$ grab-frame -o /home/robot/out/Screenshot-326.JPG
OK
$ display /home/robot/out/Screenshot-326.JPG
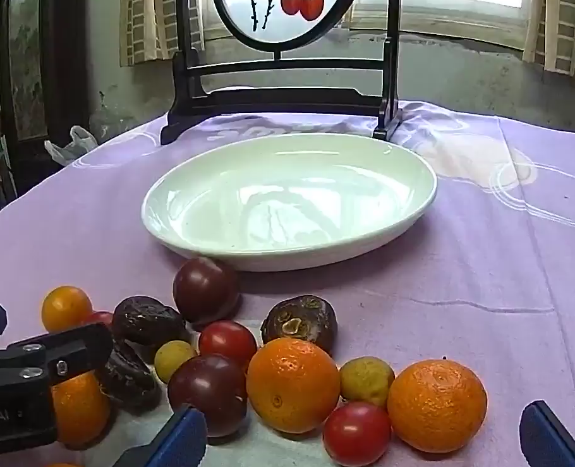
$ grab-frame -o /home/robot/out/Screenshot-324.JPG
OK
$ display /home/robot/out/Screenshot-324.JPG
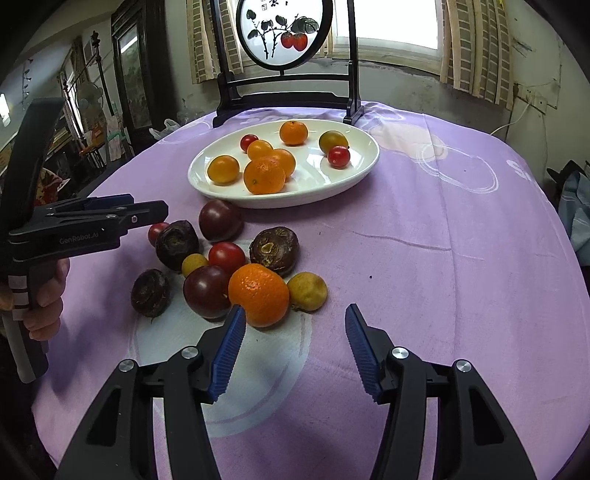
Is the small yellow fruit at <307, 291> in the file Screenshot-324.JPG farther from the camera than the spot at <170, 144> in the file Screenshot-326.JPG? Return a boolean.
false
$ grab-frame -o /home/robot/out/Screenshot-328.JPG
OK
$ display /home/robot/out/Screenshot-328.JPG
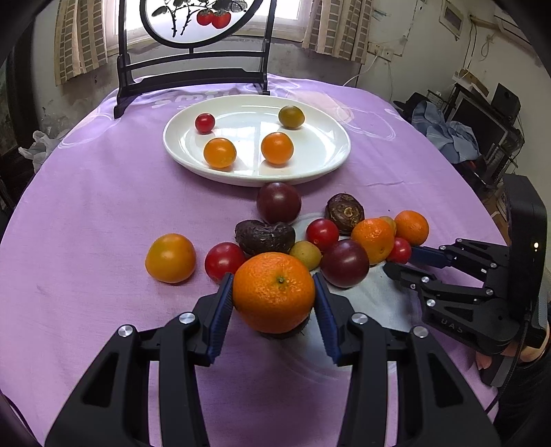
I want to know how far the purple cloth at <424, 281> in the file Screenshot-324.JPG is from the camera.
0.167 m
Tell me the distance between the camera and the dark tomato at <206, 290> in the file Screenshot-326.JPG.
0.224 m
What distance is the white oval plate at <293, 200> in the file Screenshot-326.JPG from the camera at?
0.358 m
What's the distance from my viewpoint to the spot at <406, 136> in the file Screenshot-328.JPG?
0.402 m
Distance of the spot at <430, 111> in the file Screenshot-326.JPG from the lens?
0.594 m
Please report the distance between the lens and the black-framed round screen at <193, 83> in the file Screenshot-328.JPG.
0.388 m
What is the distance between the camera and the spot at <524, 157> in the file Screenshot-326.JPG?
0.419 m
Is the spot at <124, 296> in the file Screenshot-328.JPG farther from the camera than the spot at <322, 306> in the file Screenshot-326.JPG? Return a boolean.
false
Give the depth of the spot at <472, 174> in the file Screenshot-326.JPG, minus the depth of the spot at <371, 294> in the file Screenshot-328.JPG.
0.222 m
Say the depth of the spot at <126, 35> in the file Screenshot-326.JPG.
1.124 m
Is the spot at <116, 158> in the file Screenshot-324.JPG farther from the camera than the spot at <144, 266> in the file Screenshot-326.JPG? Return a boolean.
true
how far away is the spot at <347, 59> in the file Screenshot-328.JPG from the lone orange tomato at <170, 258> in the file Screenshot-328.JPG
1.124 m
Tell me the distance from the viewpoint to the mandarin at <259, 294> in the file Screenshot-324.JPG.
0.139 m
